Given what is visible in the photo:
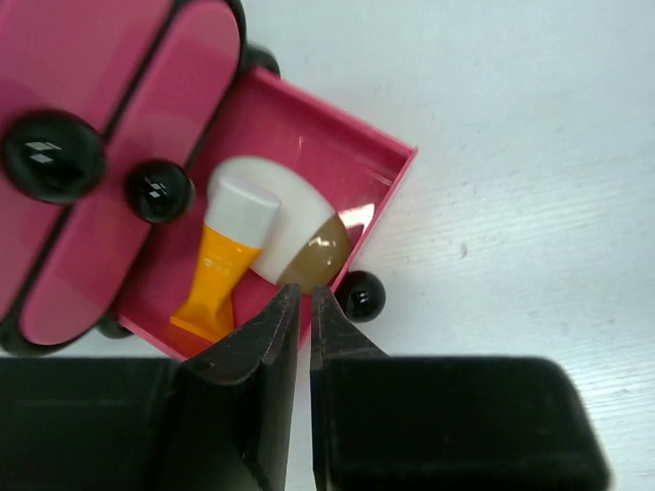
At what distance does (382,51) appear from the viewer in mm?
252

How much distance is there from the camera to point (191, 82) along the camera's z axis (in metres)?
0.17

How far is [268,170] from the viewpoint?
0.22m

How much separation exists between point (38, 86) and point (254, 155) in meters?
0.14

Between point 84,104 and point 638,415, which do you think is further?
point 638,415

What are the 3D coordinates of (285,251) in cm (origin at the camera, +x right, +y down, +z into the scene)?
(-1.9, 0.1, 21.9)

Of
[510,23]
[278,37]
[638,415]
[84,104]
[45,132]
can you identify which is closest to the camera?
[45,132]

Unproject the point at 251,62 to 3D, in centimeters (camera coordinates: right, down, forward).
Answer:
(-3.7, -10.0, 21.4)

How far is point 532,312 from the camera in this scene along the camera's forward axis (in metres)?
0.23

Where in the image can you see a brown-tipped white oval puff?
(292, 220)

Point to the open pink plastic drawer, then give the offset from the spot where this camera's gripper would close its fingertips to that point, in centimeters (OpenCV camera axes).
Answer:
[384, 169], offset (4.4, -6.4, 9.0)

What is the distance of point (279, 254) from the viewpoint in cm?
22.0

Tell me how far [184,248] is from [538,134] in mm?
221

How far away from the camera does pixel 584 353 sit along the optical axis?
0.22m

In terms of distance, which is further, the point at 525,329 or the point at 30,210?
the point at 525,329

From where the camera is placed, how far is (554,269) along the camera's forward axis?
0.738ft

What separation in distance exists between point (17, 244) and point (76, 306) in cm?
5.0

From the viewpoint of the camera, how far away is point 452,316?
9.25 inches

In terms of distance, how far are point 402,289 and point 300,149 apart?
10.6cm
